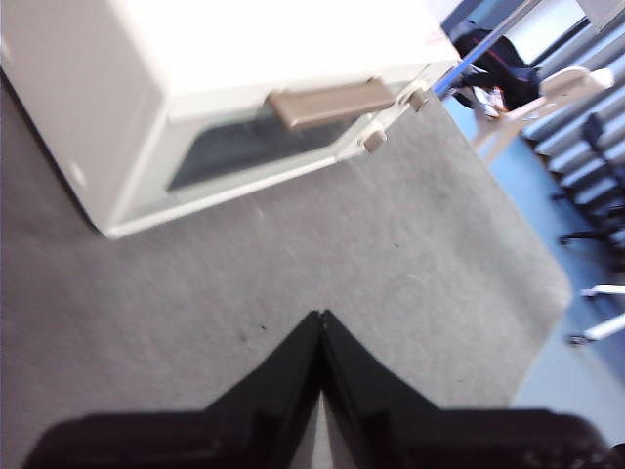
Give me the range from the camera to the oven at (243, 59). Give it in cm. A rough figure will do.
Approximately 28 centimeters.
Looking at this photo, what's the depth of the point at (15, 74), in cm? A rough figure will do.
Depth: 37 centimeters.
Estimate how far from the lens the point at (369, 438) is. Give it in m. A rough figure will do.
That's 0.06 meters.
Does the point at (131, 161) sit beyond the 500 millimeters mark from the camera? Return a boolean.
False
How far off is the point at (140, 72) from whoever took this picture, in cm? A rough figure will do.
25 centimeters from the camera.
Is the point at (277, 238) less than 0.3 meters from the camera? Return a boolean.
False
